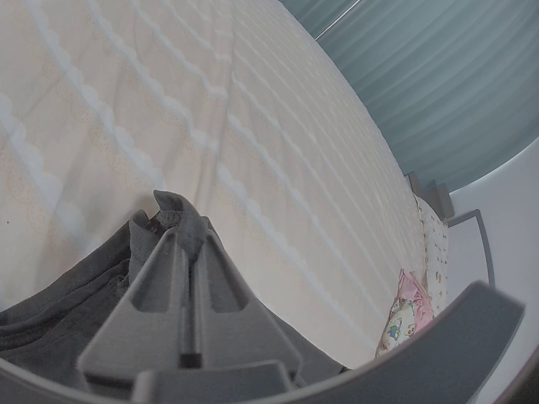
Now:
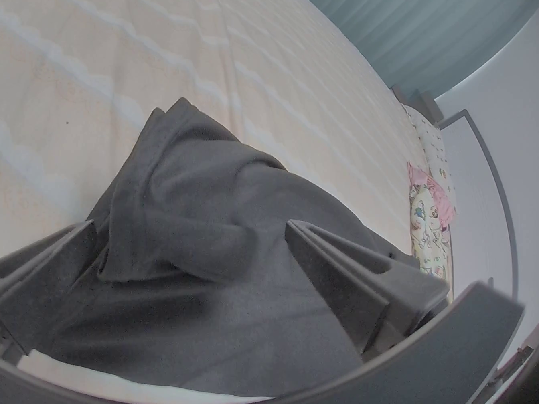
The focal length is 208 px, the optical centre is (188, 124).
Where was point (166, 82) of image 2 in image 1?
[123, 193]
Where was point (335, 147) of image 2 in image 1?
[311, 272]
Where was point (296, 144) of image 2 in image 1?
[259, 273]
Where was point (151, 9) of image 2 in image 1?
[144, 89]
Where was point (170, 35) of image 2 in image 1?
[152, 128]
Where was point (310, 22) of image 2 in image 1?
[334, 103]
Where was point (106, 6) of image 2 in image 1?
[94, 80]
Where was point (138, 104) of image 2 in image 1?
[83, 216]
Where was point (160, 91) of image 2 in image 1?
[111, 204]
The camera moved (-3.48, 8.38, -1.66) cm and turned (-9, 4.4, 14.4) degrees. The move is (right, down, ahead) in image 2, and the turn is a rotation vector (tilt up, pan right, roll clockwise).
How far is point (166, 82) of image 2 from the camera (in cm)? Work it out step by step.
In image 1: (123, 193)
Lens distortion: small
Corrected for the turn = (123, 193) rotated by (9, -4.4, -14.4) degrees = (123, 175)
Parallax in y = 175 - 82 = 93 px
Pixels from centre = 175 - 124 = 51 px
Depth = (focal length × move down - pixels from centre × move ahead) / parallax = (208 × 8.38 - 51 × (-1.66)) / 93 = (1743.04 - (-84.66)) / 93 = 1827.7 / 93 = 19.7 cm
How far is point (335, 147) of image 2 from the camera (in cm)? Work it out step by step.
In image 1: (311, 272)
Lens distortion: too large to triangulate
Estimated depth ≈ 27.9 cm
